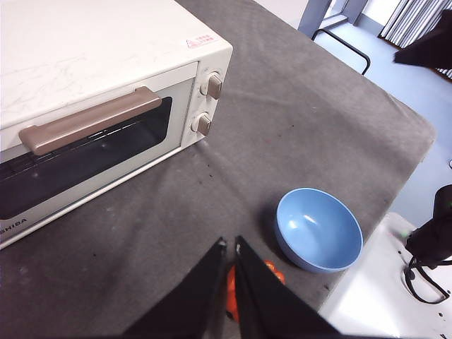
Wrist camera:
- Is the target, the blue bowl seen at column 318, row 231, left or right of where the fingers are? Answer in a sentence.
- Relative to the end effector, the blue bowl seen at column 318, row 231 falls on the right.
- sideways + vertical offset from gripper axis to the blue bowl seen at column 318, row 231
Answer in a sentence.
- Aligning the claw with the blue bowl seen at column 318, row 231 in the tool frame takes 14.2 centimetres to the right and 20.6 centimetres down.
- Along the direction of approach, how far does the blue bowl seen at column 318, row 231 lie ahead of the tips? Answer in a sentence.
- To be level with the blue bowl seen at column 318, row 231, the gripper must still advance 34.1 centimetres.
